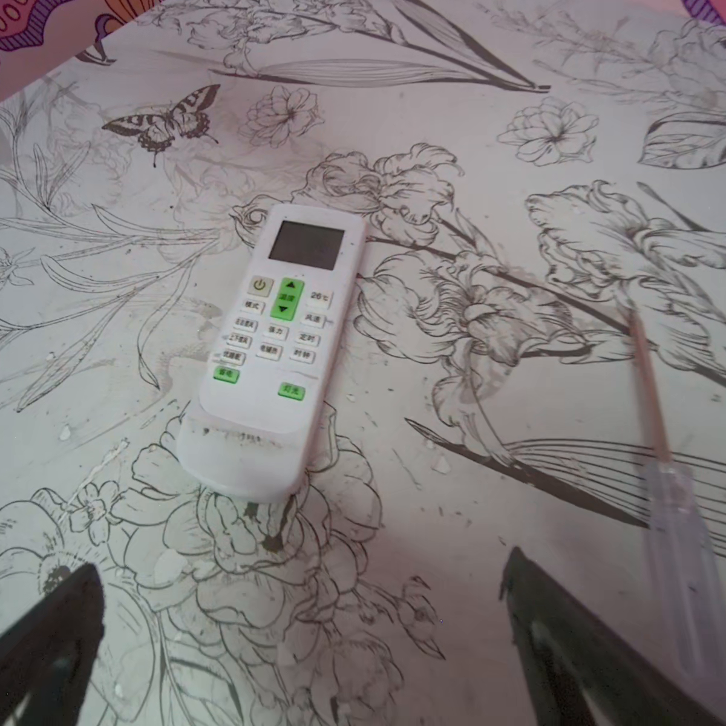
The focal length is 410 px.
Would shoving the white remote control seen at <250, 419> rightward bring it closer to the middle of the picture?
yes
Is a small rightward camera yaw a good way to centre the screwdriver seen at <678, 542>?
yes
If this photo were flipped horizontally, which side of the screwdriver seen at <678, 542> would the white remote control seen at <250, 419> appear on, right or left?
right
With pixel rows counted downward from the top edge, which has the smaller row number, the white remote control seen at <250, 419> or the screwdriver seen at <678, 542>?
the white remote control
